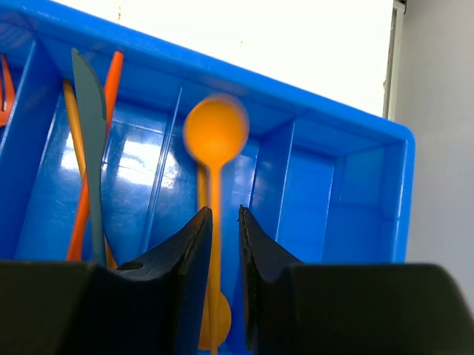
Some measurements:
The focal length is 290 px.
**Is the orange chopstick located at [111, 89] located on the left relative to the gripper in this image?**
yes

**Robot, how far forward along the gripper's axis is the orange chopstick located at [111, 89] from your fingertips? A rough figure will do. Don't use digits.**
six centimetres

**Along the gripper's forward direction, how far do the fingertips have left to the spoon located at [216, 125]? A rough figure will do. Don't use digits.**
seven centimetres

